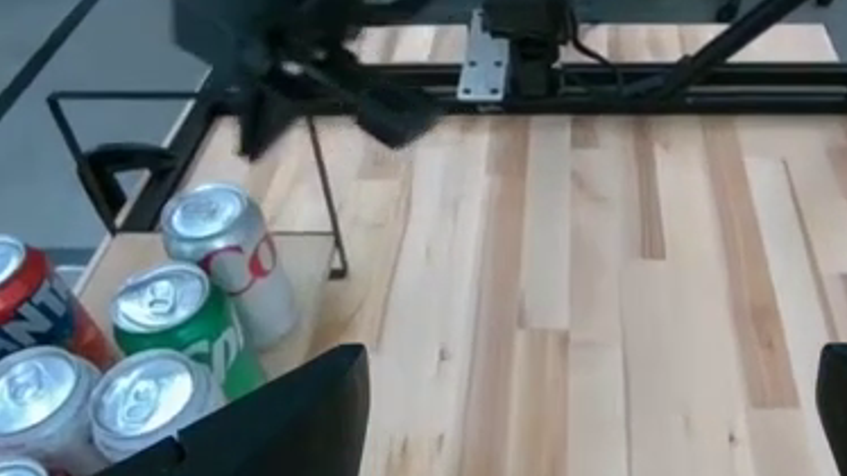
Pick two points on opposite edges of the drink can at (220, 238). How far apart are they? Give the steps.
Actual span ≈ 12.4 cm
Edge pixels: (179, 195), (295, 316)
Apparent span = sqrt((295 - 179)^2 + (316 - 195)^2) = 168 px
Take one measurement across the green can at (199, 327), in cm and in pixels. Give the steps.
Actual span ≈ 9.2 cm
Edge pixels: (119, 291), (255, 353)
Apparent span = sqrt((255 - 119)^2 + (353 - 291)^2) = 149 px
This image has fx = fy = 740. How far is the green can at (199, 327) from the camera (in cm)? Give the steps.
Depth = focal length * actual span / apparent span = 740 * 9.2 / 149 = 45.7 cm
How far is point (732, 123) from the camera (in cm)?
79.5
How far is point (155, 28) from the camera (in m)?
2.446
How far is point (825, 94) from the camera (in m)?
0.807
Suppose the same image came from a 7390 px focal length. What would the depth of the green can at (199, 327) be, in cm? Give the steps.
Depth = focal length * actual span / apparent span = 7390 * 9.2 / 149 = 456.3 cm
